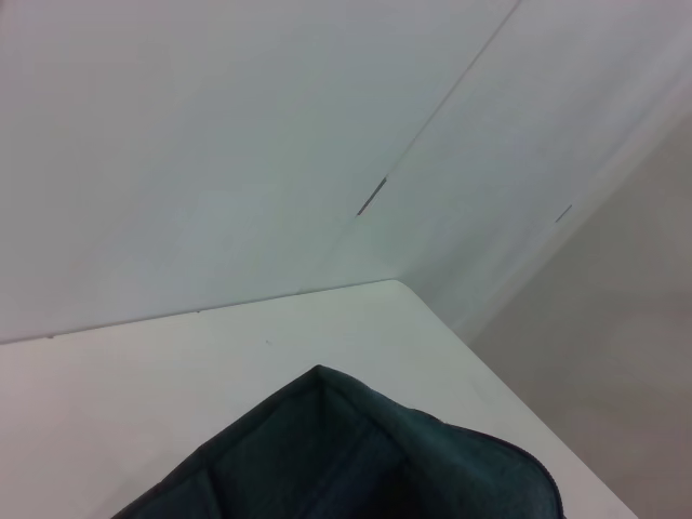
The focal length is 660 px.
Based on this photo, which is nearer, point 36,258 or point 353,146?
point 36,258

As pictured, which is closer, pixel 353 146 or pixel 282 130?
pixel 282 130

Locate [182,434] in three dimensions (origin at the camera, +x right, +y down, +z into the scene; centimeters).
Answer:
(-10.2, 11.1, 42.9)

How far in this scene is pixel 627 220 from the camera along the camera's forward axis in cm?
151.5

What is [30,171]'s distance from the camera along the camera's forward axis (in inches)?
12.27

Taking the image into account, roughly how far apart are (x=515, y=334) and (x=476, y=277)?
1.799 ft

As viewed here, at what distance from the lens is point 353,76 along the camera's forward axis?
1.409 ft

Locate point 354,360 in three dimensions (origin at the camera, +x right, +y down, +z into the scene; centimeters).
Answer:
(1.4, 9.4, 63.4)

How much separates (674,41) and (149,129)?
2.613ft

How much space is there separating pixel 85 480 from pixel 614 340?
142.8 cm

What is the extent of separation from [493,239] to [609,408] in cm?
76.5

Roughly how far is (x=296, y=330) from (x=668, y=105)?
91.6 centimetres

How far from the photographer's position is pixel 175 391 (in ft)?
1.490

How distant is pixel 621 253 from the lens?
1528 millimetres

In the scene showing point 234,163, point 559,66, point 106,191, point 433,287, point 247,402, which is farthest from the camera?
point 433,287

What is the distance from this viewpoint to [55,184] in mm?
328

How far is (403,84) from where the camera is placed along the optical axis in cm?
48.2

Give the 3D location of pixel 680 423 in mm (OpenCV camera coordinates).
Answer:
(775, 365, 1511)

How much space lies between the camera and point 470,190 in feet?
2.552

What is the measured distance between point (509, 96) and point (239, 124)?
34.0cm

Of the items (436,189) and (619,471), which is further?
(619,471)

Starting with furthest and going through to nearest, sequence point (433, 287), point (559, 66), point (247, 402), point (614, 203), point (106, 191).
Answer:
1. point (614, 203)
2. point (433, 287)
3. point (559, 66)
4. point (247, 402)
5. point (106, 191)

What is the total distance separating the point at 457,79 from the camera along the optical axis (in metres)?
0.533
